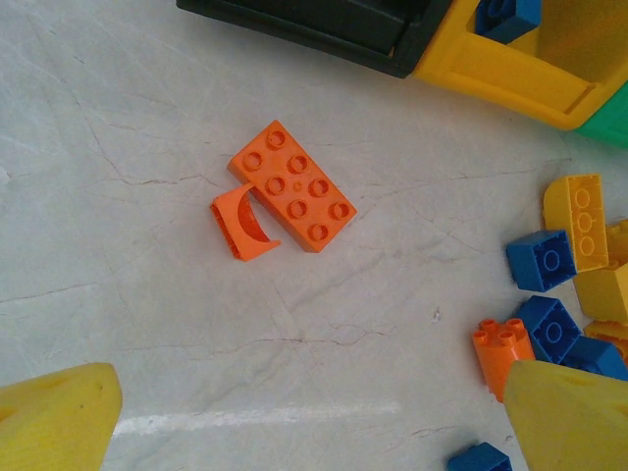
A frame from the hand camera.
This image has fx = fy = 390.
[request] Put a dot at the midpoint of the oblong orange lego located at (295, 187) and the orange brick located at (502, 345): is the oblong orange lego located at (295, 187) to the dot's right or left?
[reply] left
[request] Sideways bump of the orange brick located at (502, 345) with the gripper: leading edge is left or right, camera view?
[reply] right
[request] With pixel rows counted downward from the top edge, which has the larger row number, the orange brick located at (502, 345) or the oblong orange lego located at (295, 187)?
[reply] the orange brick
